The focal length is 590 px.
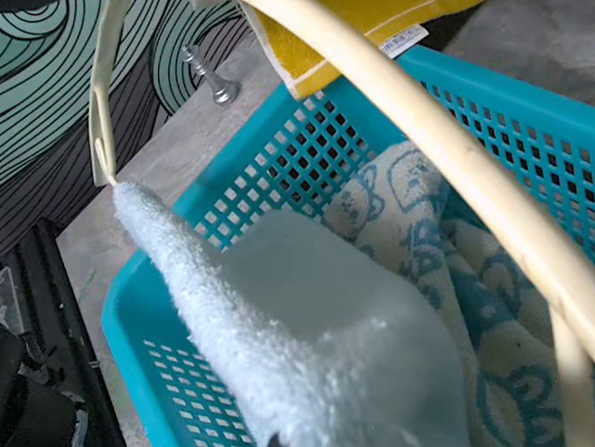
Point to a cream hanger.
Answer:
[447, 155]

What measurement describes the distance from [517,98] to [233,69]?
43.9cm

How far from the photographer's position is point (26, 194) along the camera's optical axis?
2.358ft

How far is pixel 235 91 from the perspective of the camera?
25.95 inches

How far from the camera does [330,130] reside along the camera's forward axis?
0.455 metres

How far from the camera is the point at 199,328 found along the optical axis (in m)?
0.115

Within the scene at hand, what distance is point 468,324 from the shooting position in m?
0.338

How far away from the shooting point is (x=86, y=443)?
1.632 feet

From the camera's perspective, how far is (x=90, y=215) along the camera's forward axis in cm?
68.6

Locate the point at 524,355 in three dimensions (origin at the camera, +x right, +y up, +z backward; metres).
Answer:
(0.116, -0.060, -0.314)

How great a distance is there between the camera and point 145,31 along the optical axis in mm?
698

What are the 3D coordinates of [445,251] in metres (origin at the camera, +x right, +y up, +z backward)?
(0.088, -0.013, -0.358)
